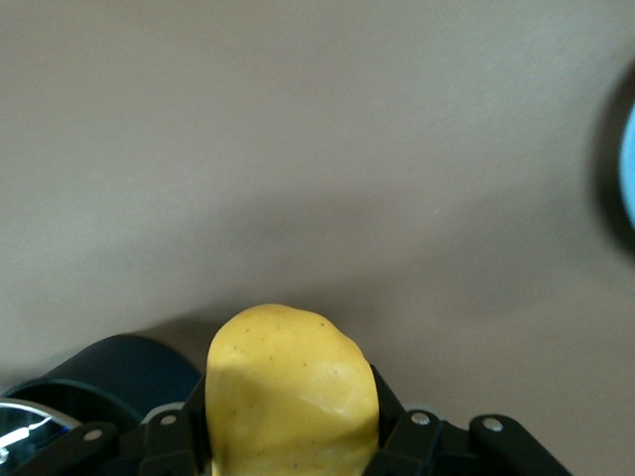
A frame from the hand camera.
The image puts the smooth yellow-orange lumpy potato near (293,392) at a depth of 11.5 centimetres.
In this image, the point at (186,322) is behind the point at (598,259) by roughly 5.9 centimetres.
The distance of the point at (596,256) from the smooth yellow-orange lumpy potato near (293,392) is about 26.7 centimetres.
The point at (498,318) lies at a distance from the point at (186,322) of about 26.0 centimetres.
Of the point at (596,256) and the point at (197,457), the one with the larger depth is the point at (596,256).
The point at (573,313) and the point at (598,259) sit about 4.5 centimetres from each other.
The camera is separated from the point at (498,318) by 29.7 centimetres.
